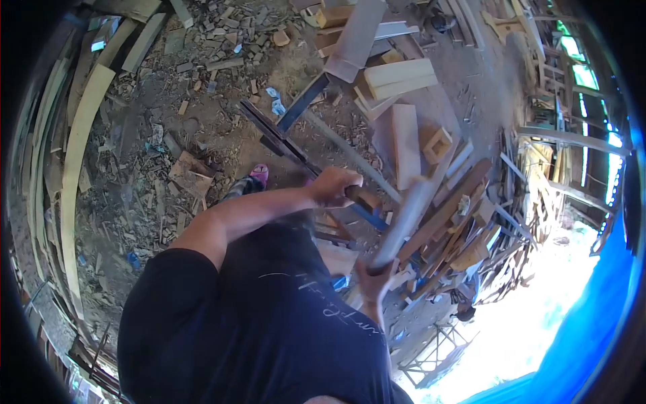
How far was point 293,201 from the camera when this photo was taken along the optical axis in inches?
13.76

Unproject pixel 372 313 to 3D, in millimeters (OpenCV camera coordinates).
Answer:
(108, 245, 404)

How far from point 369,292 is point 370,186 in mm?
1046

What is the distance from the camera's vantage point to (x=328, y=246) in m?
0.93

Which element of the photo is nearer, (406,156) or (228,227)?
(228,227)

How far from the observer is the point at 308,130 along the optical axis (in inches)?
46.07

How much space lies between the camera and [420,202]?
34.7cm

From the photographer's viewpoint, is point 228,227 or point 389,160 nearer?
point 228,227

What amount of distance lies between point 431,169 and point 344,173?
47.1cm

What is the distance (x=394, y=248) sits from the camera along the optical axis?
15.45 inches

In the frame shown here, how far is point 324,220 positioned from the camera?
130.7 centimetres

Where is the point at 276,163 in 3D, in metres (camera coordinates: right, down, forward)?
(-0.273, -0.228, 1.169)

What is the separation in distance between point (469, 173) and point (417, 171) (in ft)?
1.03

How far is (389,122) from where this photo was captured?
1.880ft

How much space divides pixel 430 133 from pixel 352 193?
48.7 centimetres

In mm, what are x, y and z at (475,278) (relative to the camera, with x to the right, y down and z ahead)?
(1512, 748, 1552)

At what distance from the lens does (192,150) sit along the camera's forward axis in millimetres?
1020

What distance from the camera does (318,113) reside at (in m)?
1.16

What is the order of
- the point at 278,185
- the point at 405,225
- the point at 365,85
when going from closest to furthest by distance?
the point at 405,225 → the point at 365,85 → the point at 278,185

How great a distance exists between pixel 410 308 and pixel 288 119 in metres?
2.21

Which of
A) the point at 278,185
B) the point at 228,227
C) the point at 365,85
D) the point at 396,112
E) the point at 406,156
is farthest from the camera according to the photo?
the point at 278,185

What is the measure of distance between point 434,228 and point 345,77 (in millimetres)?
628
